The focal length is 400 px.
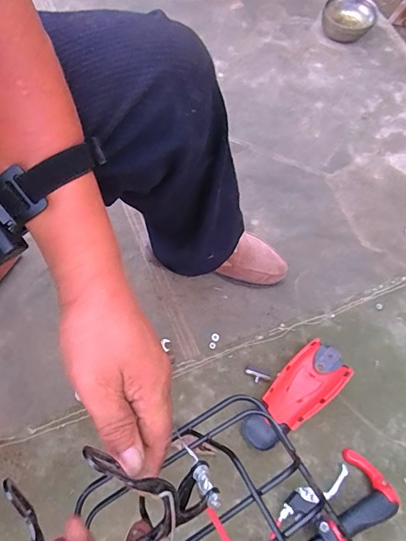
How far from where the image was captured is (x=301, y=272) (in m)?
0.778

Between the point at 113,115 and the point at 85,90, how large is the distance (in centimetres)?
2.9

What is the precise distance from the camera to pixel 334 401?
70.5cm

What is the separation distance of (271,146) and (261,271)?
319 mm

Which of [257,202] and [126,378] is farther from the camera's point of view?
[257,202]

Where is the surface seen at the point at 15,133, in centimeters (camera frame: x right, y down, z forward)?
(-12.4, -9.1, 24.1)

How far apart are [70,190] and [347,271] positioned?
0.639m

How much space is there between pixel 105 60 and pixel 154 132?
6.7 cm

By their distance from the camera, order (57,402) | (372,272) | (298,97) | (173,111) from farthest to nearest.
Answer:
(298,97), (372,272), (57,402), (173,111)

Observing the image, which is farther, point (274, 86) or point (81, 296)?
point (274, 86)

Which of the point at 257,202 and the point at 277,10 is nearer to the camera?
the point at 257,202

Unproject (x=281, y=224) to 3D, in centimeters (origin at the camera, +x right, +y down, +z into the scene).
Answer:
(15.0, -9.4, 80.9)

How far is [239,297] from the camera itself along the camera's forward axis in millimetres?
744

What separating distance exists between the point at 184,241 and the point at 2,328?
367 millimetres

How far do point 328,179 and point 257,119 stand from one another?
0.682 ft

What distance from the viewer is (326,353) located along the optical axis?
2.314 ft

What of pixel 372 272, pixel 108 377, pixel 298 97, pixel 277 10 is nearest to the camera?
pixel 108 377

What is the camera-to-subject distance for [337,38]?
0.987 m

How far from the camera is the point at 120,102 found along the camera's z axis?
0.971 feet

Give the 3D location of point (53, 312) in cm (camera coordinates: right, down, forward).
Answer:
(-26.8, 7.3, 68.6)

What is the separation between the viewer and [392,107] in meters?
0.931

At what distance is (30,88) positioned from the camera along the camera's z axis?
24.0cm

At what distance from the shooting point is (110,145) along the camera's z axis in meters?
0.313
